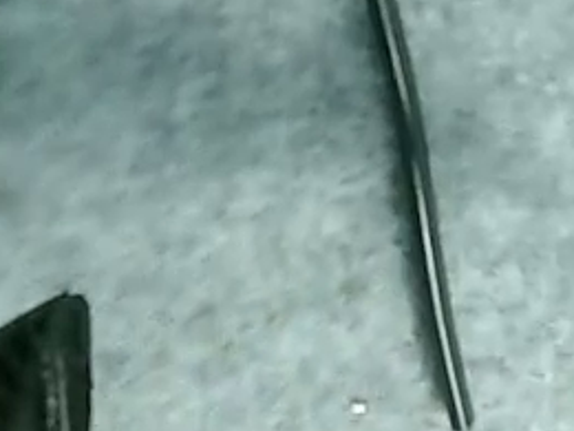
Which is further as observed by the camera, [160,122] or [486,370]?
[486,370]

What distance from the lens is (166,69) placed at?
5.29 inches

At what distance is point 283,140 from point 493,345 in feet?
0.154

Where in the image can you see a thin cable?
[387,29]

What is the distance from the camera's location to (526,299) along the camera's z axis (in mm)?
157

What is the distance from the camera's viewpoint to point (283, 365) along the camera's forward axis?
0.505 ft

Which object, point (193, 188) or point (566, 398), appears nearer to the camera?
point (193, 188)

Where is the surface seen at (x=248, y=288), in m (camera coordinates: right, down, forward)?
(-0.006, 0.011, 0.149)

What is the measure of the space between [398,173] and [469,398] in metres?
0.039

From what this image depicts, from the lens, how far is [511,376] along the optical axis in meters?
0.161

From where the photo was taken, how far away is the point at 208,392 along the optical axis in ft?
0.503

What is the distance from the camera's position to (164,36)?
0.133 meters

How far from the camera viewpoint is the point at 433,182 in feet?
0.482

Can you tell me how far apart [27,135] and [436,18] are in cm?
5.9

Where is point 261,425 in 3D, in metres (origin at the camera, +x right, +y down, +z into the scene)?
(-0.004, 0.032, 0.157)

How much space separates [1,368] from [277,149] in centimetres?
5.3

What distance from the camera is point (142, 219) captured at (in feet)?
0.465
